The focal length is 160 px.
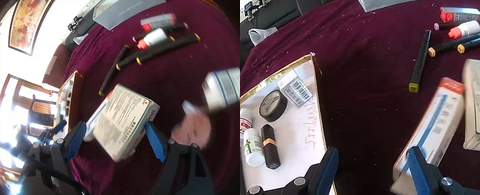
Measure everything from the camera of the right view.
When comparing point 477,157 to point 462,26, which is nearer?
point 477,157

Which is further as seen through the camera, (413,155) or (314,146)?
(314,146)

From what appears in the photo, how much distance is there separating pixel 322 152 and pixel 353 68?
14.6 cm

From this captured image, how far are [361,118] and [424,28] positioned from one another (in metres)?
0.228

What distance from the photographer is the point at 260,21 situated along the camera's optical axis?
1.098 metres

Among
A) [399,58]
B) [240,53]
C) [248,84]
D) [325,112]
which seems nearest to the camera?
[325,112]

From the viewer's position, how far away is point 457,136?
5.85 inches

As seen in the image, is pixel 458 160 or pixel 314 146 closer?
pixel 458 160

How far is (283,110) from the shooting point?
0.249 meters

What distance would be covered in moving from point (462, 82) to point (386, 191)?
6.81 inches

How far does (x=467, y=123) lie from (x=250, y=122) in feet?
1.114

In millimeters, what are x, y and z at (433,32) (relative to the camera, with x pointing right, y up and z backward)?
(141, 129, -268)

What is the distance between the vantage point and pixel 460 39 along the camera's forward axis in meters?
0.221

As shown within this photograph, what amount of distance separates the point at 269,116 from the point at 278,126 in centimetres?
2.3

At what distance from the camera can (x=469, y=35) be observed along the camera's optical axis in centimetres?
22.2

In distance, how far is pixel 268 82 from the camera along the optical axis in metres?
0.267

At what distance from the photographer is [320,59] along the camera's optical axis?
1.019ft

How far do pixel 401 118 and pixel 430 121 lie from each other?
0.042m

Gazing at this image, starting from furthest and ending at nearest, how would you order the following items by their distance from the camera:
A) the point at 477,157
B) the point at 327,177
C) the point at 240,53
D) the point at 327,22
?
the point at 240,53, the point at 327,22, the point at 477,157, the point at 327,177

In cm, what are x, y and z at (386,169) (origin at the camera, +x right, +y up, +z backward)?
(2.7, -7.5, -15.3)

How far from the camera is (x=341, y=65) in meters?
0.278

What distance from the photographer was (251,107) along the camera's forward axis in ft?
0.915

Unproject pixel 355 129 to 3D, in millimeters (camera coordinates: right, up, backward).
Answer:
(-5, -39, -193)
